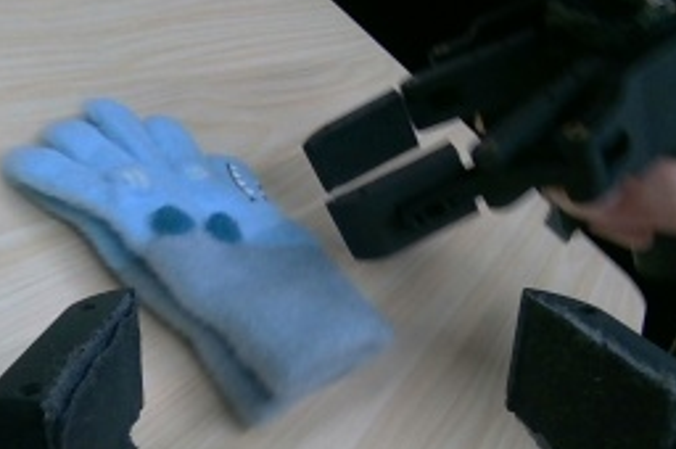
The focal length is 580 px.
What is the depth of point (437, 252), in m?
0.302
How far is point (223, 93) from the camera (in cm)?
28.9
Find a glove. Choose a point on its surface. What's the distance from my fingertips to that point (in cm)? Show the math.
Where the fingertips would meet: pixel (326, 328), depth ≈ 11.4 cm
Glove: pixel (202, 270), depth ≈ 18.0 cm
Ahead = object depth − fingertip depth = 18.0 − 11.4 = 6.6 cm
Right of the fingertips ≈ -3.3 cm
Down from the fingertips ≈ -1.4 cm
Total distance = √(ahead² + right² + down²) = √(6.6² + (-3.3)² + (-1.4)²) = 7.5 cm
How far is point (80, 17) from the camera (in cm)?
26.7
